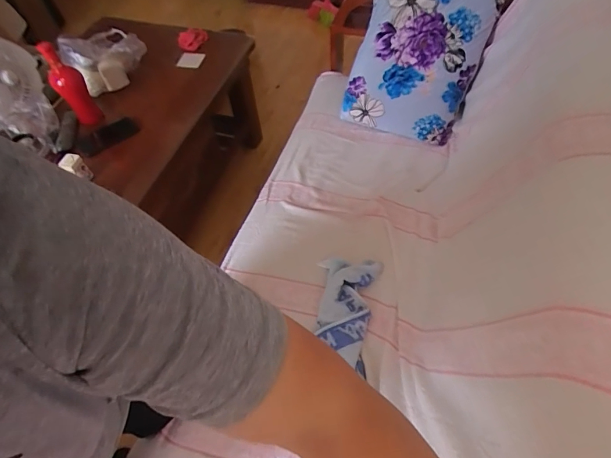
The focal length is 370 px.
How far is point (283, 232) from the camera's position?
1008mm

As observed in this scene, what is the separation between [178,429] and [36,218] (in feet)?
2.408

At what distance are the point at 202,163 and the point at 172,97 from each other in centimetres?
24.6

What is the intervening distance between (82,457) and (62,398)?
11.0 cm

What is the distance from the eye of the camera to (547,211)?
1.859 ft

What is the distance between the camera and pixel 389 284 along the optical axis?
968 mm

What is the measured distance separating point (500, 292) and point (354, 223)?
43.3cm

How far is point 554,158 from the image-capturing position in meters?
0.551

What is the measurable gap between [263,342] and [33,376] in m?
0.109

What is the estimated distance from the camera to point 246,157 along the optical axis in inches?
66.79

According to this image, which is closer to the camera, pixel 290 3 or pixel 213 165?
pixel 213 165

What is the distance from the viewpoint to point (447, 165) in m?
1.075

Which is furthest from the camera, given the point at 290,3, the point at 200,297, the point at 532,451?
the point at 290,3

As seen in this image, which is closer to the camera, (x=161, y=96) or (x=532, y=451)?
(x=532, y=451)

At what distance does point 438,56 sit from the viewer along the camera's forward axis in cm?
109.2

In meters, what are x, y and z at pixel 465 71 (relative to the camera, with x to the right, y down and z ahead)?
(0.473, -0.467, 1.097)

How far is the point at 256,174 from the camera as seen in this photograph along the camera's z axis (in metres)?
1.687

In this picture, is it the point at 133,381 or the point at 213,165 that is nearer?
the point at 133,381

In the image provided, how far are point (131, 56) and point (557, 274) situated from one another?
1.316 m

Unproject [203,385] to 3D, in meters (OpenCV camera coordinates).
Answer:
(-0.053, 0.082, 0.194)

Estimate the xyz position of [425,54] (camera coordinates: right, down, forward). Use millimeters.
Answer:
(356, -516, 1098)

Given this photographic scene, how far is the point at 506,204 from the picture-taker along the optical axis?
2.188 ft

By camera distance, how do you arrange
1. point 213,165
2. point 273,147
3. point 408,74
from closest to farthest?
point 408,74 → point 213,165 → point 273,147
